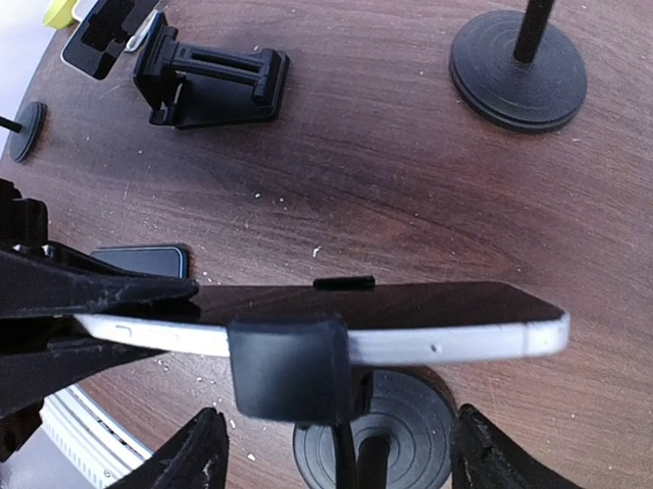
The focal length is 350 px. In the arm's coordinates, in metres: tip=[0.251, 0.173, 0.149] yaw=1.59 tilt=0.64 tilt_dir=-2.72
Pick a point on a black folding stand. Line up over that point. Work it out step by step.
Black folding stand: pixel (517, 70)
Going straight down, the gripper lands at: (394, 354)
Offset right in the picture ≈ 0.106 m
Offset up in the picture ≈ 0.193 m
Picture right, in the arm's axes = (cos(yaw), sin(yaw)) = (cos(1.59), sin(1.59)) = (-0.019, 1.000)
Picture up, in the arm's axes = (-sin(yaw), cos(yaw)) = (-1.000, -0.019)
Move = offset right · picture right + offset up · picture up = 0.106 · (-0.019, 1.000) + 0.193 · (-1.000, -0.019) = (-0.195, 0.102) m
Target = tip + move = (0.251, 0.173) + (-0.195, 0.102) = (0.056, 0.275) m
Distance to move = √((-0.195)² + 0.102²) = 0.220 m
Lined up to begin with (within 0.02 m)? 0.220 ≥ 0.02, so no
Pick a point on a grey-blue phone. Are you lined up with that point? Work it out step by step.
Grey-blue phone: pixel (155, 260)
Going straight down, the gripper lands at: (394, 354)
Offset right in the picture ≈ -0.206 m
Offset up in the picture ≈ 0.072 m
Picture right, in the arm's axes = (cos(yaw), sin(yaw)) = (cos(1.59), sin(1.59)) = (-0.019, 1.000)
Picture up, in the arm's axes = (-sin(yaw), cos(yaw)) = (-1.000, -0.019)
Move = offset right · picture right + offset up · picture up = -0.206 · (-0.019, 1.000) + 0.072 · (-1.000, -0.019) = (-0.068, -0.207) m
Target = tip + move = (0.251, 0.173) + (-0.068, -0.207) = (0.183, -0.034) m
Distance to move = √((-0.068)² + (-0.207)²) = 0.218 m
Lined up (within 0.02 m)? 0.218 ≥ 0.02, so no
